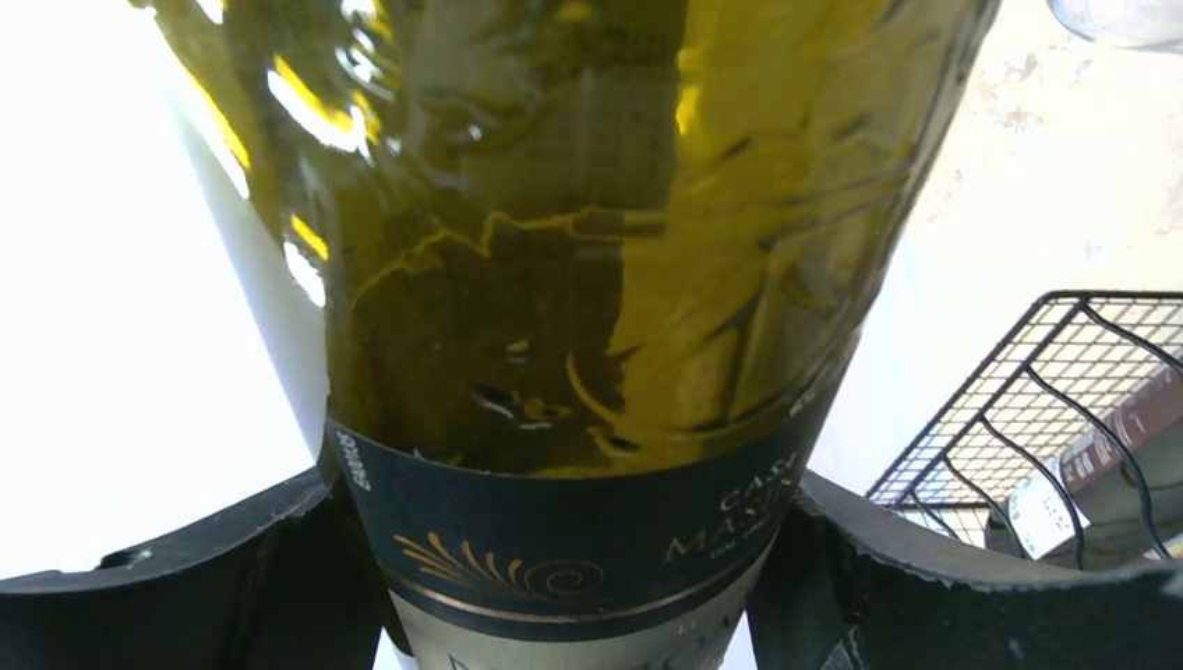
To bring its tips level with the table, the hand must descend 0.350 m.
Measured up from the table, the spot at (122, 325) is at 0.706 m.
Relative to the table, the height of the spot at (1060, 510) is 0.083 m.
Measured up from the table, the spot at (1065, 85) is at 0.000 m.
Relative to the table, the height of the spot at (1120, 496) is 0.081 m.
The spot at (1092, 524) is 0.080 m above the table.
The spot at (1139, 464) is 0.082 m above the table.
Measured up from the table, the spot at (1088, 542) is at 0.078 m.
